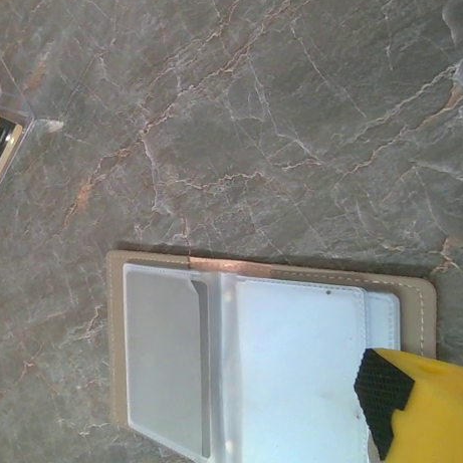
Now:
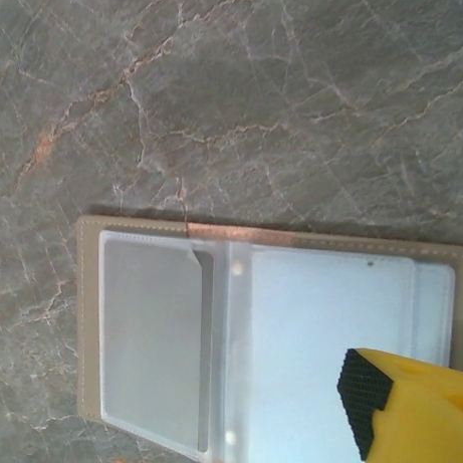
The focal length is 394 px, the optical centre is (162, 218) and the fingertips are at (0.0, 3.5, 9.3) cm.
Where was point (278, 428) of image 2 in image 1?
[267, 438]
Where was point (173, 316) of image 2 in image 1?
[179, 337]
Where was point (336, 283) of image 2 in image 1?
[304, 309]
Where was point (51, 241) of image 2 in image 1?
[90, 272]
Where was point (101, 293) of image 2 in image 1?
[125, 316]
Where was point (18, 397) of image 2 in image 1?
[67, 405]
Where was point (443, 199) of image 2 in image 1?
[392, 235]
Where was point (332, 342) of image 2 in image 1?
[305, 359]
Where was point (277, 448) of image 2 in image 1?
[267, 456]
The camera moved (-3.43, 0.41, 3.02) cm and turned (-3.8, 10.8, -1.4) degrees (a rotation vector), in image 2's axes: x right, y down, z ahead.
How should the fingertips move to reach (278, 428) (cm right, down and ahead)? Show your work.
In image 1: (267, 438)
Lens distortion: small
Without the rotation = (267, 438) rotated by (3.8, -10.8, 1.4) degrees = (184, 400)
Parallax in x = 184 - 278 = -94 px
Pixels from centre = 184 - 162 = 22 px
Depth = (focal length * move right - pixels from centre * move ahead) / parallax = (394 * (-3.43) - 22 * 3.02) / (-94) = (-1351.42 - 66.44) / (-94) = -1417.86 / (-94) = 15.1 cm
Right of the camera = (x - centre x) * depth / focal length = (278 - 162) * 15.1 / 394 = 4.4 cm
Down from the camera = (y - centre y) * depth / focal length = (428 - 218) * 15.1 / 394 = 8.0 cm
Offset = (right, down, depth) - fingertips = (4.4, 8.0, 15.1) - (0.0, 3.5, 9.3) = (4.4, 4.5, 5.8) cm
Between the fingers? no
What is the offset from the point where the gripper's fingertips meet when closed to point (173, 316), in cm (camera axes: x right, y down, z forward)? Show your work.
In image 1: (179, 337)
Lens distortion: small
Without the rotation = (179, 337) rotated by (3.8, -10.8, 1.4) degrees = (102, 309)
Parallax in x = 102 - 173 = -71 px
Pixels from centre = 102 - 162 = -60 px
Depth = (focal length * move right - pixels from centre * move ahead) / parallax = (394 * (-3.43) - (-60) * 3.02) / (-71) = (-1351.42 - (-181.2)) / (-71) = -1170.22 / (-71) = 16.5 cm
Right of the camera = (x - centre x) * depth / focal length = (173 - 162) * 16.5 / 394 = 0.5 cm
Down from the camera = (y - centre y) * depth / focal length = (316 - 218) * 16.5 / 394 = 4.1 cm
Offset = (right, down, depth) - fingertips = (0.5, 4.1, 16.5) - (0.0, 3.5, 9.3) = (0.5, 0.6, 7.2) cm
Between the fingers? no
